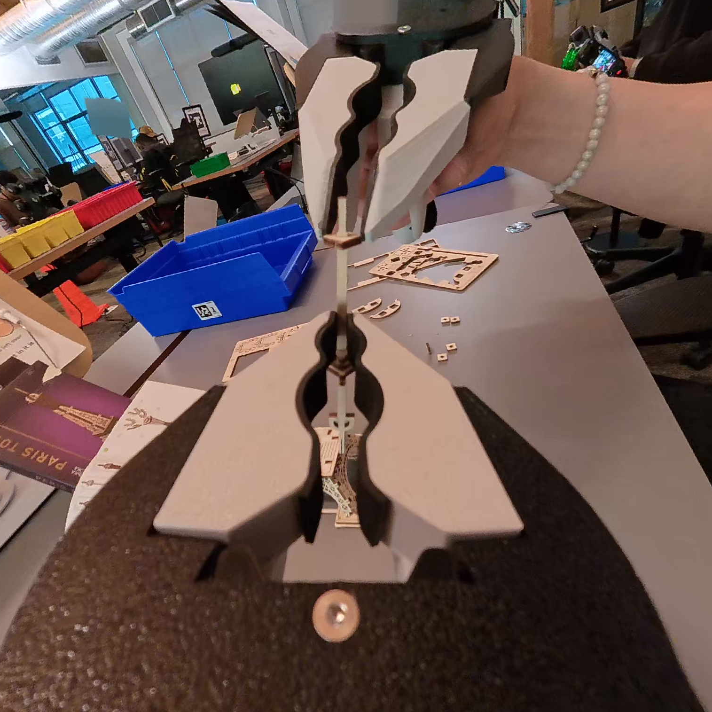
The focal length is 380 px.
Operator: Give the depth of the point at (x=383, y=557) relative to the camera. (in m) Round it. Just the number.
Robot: 0.25
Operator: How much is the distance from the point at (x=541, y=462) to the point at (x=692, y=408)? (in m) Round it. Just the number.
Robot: 0.36
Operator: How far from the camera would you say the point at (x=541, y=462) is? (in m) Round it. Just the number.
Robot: 0.08
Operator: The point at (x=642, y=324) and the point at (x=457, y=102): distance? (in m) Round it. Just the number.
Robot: 0.37
